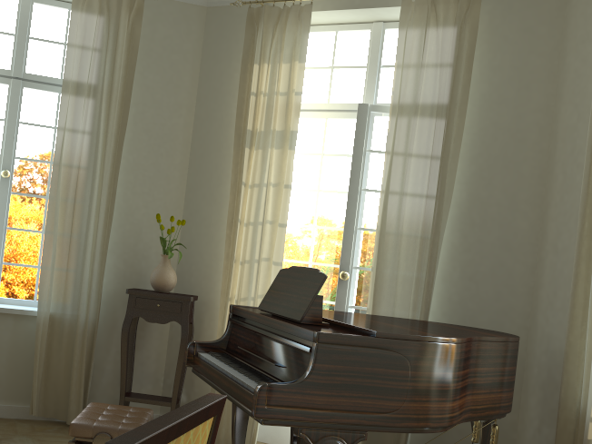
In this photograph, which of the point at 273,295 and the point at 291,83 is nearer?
the point at 273,295

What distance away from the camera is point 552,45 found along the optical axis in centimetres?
550

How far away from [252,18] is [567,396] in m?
3.60

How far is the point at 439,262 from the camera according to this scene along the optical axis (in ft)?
18.6

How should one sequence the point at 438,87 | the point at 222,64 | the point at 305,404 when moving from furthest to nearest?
the point at 222,64, the point at 438,87, the point at 305,404

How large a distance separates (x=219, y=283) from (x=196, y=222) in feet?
1.81

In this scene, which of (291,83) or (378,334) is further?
(291,83)

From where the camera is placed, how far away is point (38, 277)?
6.50 meters

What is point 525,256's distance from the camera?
5.43 metres

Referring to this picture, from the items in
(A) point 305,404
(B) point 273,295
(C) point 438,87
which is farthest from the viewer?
(C) point 438,87

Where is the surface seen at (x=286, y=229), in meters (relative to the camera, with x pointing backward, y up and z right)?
(-5.99, -0.05, -0.07)

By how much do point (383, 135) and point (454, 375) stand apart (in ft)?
8.35

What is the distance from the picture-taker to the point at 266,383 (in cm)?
348

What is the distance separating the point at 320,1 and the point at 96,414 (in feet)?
12.1

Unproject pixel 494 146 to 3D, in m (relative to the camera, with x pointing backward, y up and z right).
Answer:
(-5.59, 0.51, 1.34)

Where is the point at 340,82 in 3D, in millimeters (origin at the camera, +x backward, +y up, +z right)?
(-6475, 1106, 351)

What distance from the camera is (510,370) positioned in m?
4.55

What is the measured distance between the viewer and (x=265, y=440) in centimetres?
641

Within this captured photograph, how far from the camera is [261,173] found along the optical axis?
20.1 feet

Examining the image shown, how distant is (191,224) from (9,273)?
1.54 m

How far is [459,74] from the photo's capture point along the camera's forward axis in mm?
5531

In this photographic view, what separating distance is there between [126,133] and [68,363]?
189cm

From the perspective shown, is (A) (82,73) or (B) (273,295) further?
(A) (82,73)
